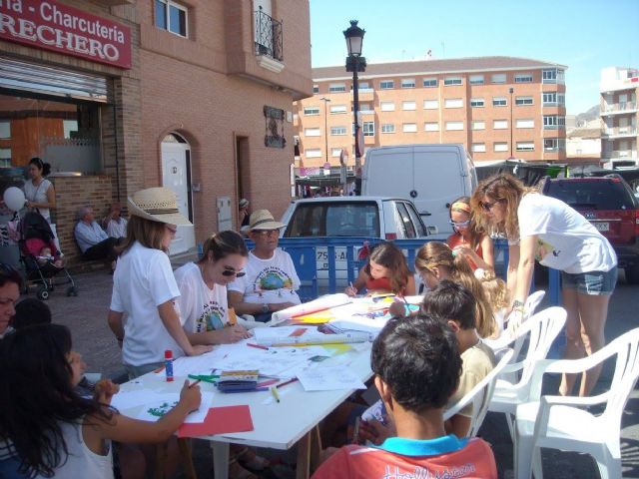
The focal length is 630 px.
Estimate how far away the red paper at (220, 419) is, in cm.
260.4
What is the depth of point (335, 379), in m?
3.11
